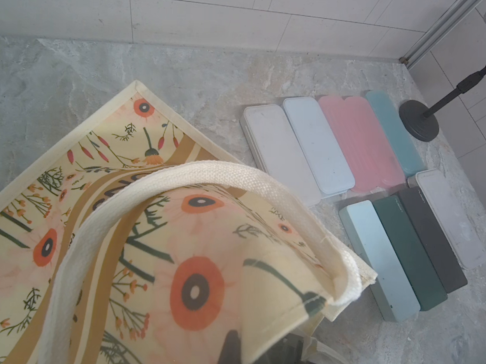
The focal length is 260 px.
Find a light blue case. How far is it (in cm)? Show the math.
Location: (382, 105)
Opposite edges: (374, 90), (416, 173)
Span in pixels = sqrt((416 - 374)^2 + (173 - 90)^2) = 93 px
Real span ≈ 22.1 cm
Depth = focal length * real span / span in pixels = 260 * 22.1 / 93 = 61.8 cm
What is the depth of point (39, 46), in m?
0.432
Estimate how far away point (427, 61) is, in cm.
75.5
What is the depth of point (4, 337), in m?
0.263
